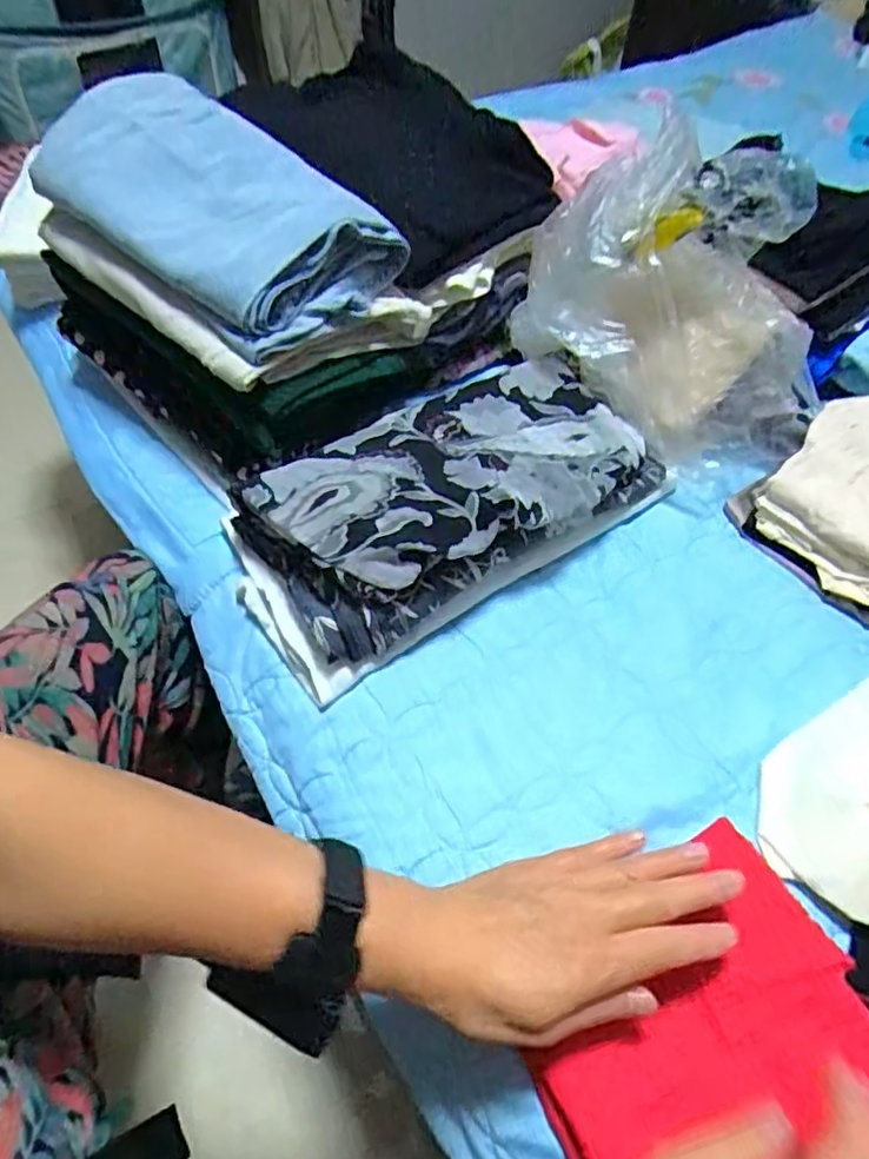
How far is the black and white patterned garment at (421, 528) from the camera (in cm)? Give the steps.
Endpoints: (284, 586), (599, 399)
Actual size ≈ 29.5 cm
Size in pixels = √((599 − 284)² + (586 − 399)²) = 366 px
Focal length ≈ 710 px
Distance = focal length × actual size ÷ size in pixels = 710 × 29.5 ÷ 366 = 57.2 cm
